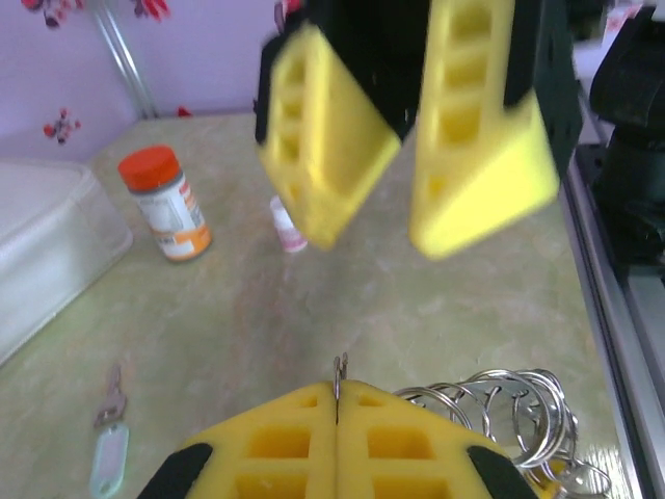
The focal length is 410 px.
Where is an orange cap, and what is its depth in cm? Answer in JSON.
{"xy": [149, 168], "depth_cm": 35.9}
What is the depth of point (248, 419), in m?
0.07
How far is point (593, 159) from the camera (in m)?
0.43
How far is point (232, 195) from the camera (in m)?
0.51
